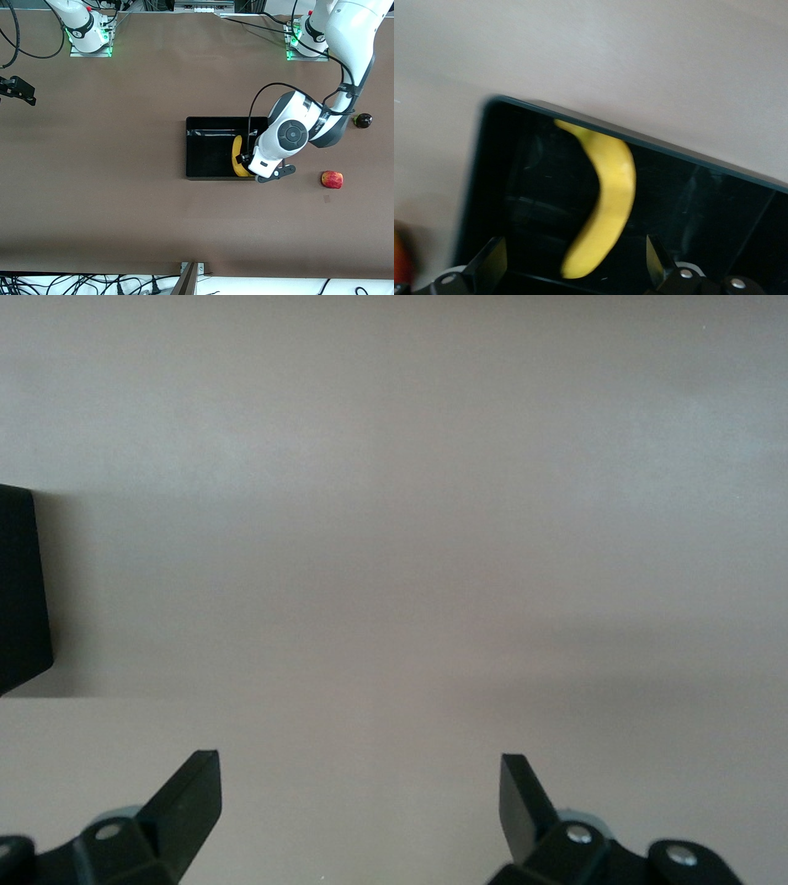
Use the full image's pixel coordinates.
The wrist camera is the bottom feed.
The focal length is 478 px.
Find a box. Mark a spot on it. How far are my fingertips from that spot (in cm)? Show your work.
Where the fingertips would meet: at (366, 765), depth ~ 16.4 cm
Box: at (21, 590), depth ~ 53.4 cm
Ahead = object depth - fingertip depth = 53.4 - 16.4 = 37.0 cm
Right of the fingertips ~ -41.4 cm
Down from the fingertips ~ -6.1 cm
Total distance = sqrt(ahead**2 + right**2 + down**2) = sqrt(37.0**2 + (-41.4)**2 + (-6.1)**2) = 55.9 cm
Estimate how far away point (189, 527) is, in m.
0.566
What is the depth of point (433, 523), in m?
0.561
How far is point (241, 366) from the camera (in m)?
0.537
